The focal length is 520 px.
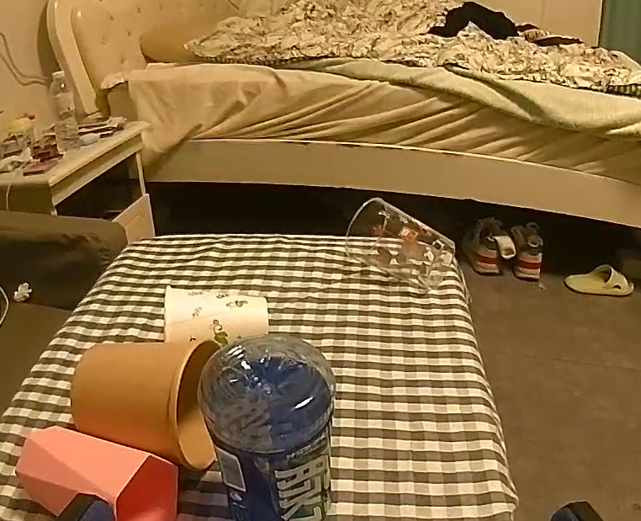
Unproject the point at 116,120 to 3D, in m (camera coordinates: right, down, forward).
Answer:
(-0.575, -0.415, 1.367)

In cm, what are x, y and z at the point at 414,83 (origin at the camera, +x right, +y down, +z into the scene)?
(25.3, -49.8, 137.1)

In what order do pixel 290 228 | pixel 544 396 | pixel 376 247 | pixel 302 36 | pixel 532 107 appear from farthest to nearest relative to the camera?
pixel 290 228 > pixel 302 36 > pixel 532 107 > pixel 544 396 > pixel 376 247

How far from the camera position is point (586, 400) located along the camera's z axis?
108.0 cm

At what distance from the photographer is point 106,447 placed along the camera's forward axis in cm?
27.0

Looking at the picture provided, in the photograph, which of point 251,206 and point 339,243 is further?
point 251,206

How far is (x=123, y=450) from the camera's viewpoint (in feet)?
0.875

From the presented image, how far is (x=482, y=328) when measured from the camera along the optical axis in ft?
4.378

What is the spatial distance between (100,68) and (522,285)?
4.979 feet

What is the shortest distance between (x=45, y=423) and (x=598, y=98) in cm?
146.3

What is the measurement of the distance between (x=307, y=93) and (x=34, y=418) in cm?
124.5

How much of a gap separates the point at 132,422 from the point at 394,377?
210 mm

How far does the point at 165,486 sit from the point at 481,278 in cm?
140.1

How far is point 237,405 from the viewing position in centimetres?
24.9

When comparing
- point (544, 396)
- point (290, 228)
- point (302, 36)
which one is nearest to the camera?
point (544, 396)

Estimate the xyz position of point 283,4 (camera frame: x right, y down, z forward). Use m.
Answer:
(-0.142, -0.992, 1.822)

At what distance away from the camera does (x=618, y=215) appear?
1.359 metres

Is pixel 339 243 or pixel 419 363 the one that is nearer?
pixel 419 363

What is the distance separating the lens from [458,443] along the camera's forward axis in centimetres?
34.2

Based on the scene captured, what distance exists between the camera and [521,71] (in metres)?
1.340

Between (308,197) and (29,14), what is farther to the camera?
(308,197)

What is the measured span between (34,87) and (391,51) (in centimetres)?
109.7

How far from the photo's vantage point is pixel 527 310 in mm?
1409
